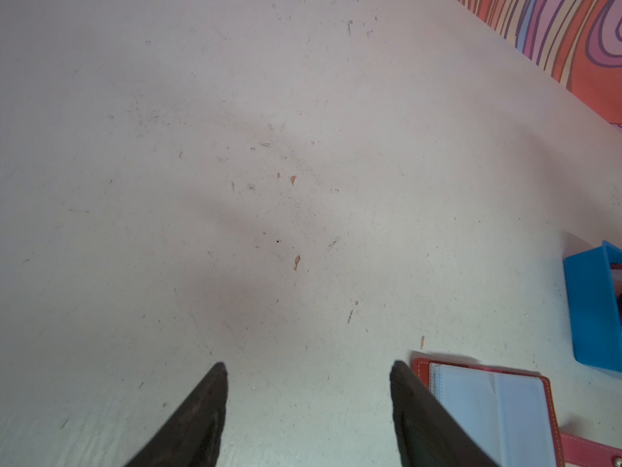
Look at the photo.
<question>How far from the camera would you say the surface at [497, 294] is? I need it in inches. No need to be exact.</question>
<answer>Approximately 10 inches.</answer>
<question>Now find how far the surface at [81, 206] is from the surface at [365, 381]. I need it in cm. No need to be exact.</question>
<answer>About 21 centimeters apart.</answer>
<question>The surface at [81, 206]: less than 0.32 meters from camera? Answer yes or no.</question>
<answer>yes</answer>
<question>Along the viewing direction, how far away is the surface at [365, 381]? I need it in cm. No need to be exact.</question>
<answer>About 19 centimeters from the camera.</answer>
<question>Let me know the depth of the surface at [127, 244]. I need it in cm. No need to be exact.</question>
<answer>Maybe 16 centimeters.</answer>
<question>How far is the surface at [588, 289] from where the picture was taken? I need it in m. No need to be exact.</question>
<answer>The camera is 0.28 meters from the surface at [588, 289].</answer>
